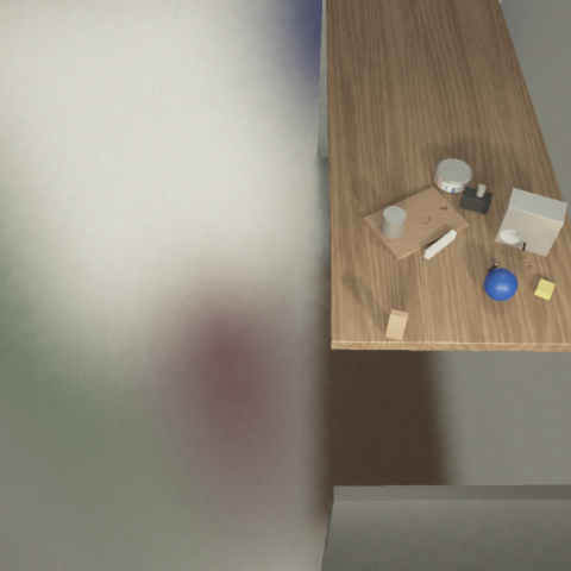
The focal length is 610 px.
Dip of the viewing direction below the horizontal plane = 54°
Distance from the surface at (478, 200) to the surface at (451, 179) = 8 centimeters
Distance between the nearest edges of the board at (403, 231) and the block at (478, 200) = 2 centimeters
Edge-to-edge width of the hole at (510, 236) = 4 centimeters
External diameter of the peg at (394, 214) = 5 centimeters
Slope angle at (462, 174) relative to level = 2°
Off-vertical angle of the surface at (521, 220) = 0°
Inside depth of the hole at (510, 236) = 2 centimeters
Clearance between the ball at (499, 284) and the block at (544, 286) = 5 centimeters
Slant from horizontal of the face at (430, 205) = 0°
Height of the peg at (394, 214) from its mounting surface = 5 centimeters
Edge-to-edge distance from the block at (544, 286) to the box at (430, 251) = 20 centimeters
